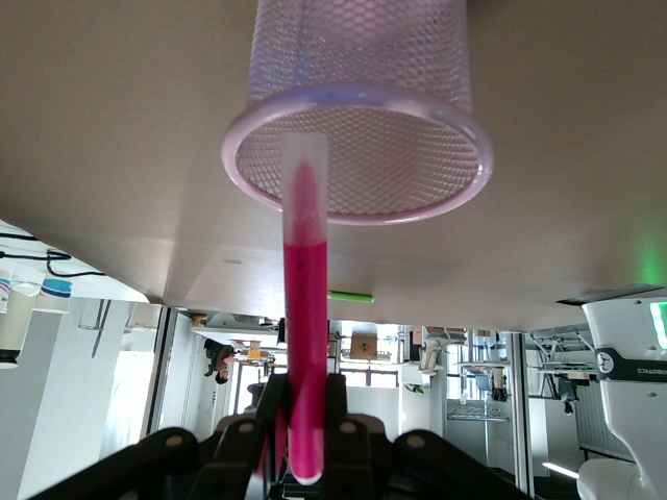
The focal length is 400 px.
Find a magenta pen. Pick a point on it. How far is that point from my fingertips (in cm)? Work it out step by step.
Where the fingertips would meet: at (309, 398), depth ≈ 16.4 cm
Magenta pen: at (303, 271), depth ≈ 13.1 cm
Ahead = object depth − fingertip depth = 13.1 − 16.4 = -3.3 cm
Right of the fingertips ≈ 0.0 cm
Down from the fingertips ≈ -5.3 cm
Straight-line distance = √(ahead² + right² + down²) = √((-3.3)² + 0.0² + (-5.3)²) = 6.2 cm
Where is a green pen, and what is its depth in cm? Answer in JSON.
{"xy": [349, 297], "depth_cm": 86.7}
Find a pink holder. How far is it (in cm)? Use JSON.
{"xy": [365, 46], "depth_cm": 11.2}
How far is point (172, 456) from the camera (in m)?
0.10
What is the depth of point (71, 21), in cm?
18.8
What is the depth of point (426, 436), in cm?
11.0
